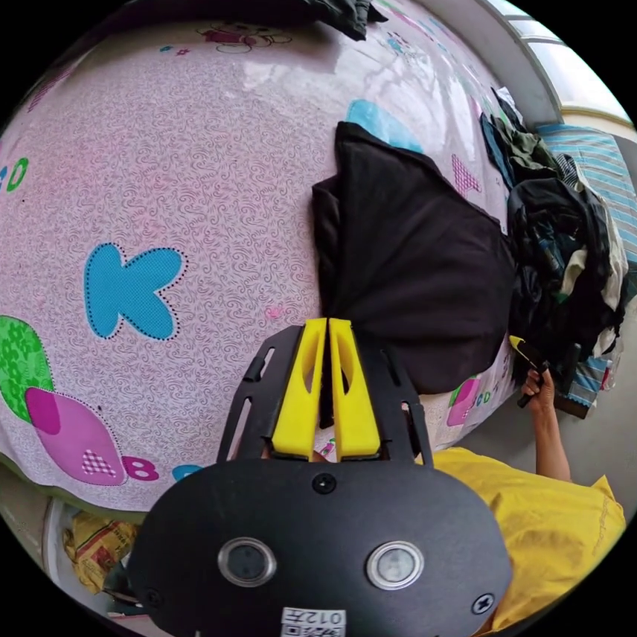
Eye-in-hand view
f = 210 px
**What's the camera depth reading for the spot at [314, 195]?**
Close to 20.0 centimetres.

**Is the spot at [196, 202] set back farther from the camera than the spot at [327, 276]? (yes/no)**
no

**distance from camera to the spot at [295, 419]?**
6.9 centimetres, roughly.

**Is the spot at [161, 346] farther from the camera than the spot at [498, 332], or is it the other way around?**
Farther: the spot at [498, 332]

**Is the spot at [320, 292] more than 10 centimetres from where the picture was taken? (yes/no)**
yes

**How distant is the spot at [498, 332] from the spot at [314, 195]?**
Roughly 58.3 centimetres.

